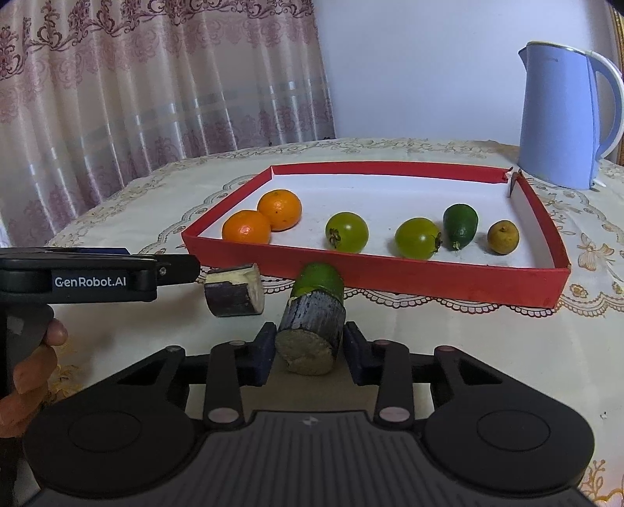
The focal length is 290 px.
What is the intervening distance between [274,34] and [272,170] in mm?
1002

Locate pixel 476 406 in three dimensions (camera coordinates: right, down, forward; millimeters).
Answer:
(39, 34, 53)

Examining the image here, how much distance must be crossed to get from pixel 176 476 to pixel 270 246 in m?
0.174

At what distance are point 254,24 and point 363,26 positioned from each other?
17.31 inches

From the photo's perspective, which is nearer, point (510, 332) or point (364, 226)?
point (510, 332)

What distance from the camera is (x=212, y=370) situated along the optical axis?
7.4cm

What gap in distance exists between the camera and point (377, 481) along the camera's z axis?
3.8 centimetres

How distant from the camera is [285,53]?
3.337 feet

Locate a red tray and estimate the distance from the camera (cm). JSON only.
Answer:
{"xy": [390, 279], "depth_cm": 18.5}

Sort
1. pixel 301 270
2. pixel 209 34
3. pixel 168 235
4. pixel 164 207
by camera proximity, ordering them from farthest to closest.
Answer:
pixel 209 34, pixel 164 207, pixel 168 235, pixel 301 270

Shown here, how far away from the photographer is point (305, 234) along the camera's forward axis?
0.273m

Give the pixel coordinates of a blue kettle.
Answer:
(562, 117)

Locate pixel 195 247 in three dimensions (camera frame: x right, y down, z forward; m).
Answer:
(-0.100, -0.011, 0.244)

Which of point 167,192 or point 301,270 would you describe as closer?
point 301,270

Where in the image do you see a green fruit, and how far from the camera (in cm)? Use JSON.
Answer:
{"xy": [318, 279], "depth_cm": 16.9}

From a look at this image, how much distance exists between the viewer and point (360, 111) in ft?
3.740

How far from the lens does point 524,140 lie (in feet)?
1.149

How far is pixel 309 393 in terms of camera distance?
14.1cm

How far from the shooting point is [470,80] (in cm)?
77.1

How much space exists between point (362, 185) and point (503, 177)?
0.172 m
